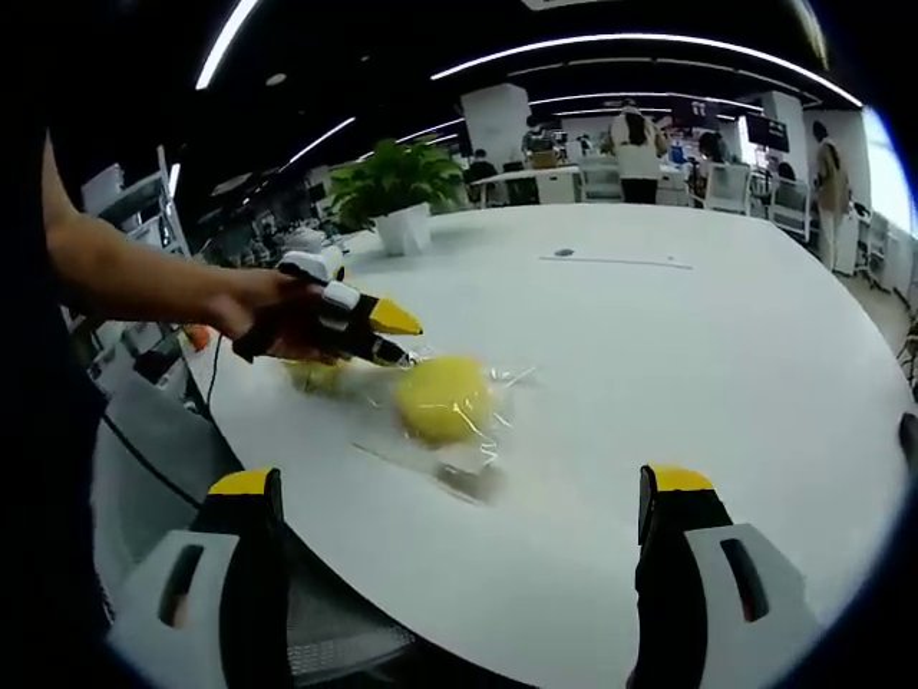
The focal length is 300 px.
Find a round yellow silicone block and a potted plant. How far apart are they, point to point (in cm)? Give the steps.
Round yellow silicone block: pixel (445, 401), depth ≈ 23.6 cm
Potted plant: pixel (387, 190), depth ≈ 67.7 cm
Difference across the image ≈ 45.4 cm
Depth difference = 67.7 - 23.6 = 44.1 cm
Total distance = sqrt(difference across the image^2 + depth difference^2) = sqrt(45.4^2 + 44.1^2) = 63.3 cm
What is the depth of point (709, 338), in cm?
26.0
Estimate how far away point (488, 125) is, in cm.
466.8
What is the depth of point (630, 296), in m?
0.374
